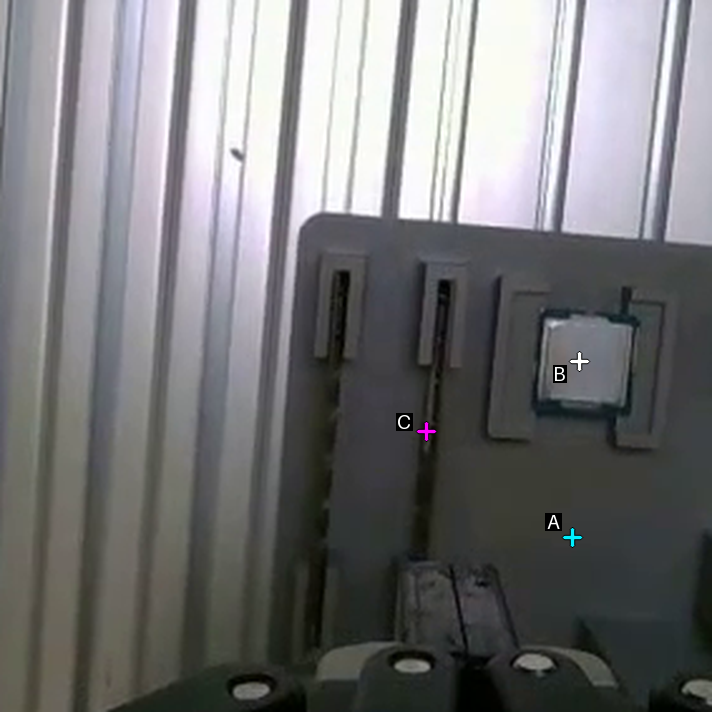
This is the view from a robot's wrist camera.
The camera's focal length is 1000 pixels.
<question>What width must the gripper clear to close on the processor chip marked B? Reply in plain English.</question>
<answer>Measured across, the processor chip marked B comes to 3 centimetres.</answer>
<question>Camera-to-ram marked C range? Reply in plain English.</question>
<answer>By my estimate, the ram marked C is 36 centimetres from the camera.</answer>
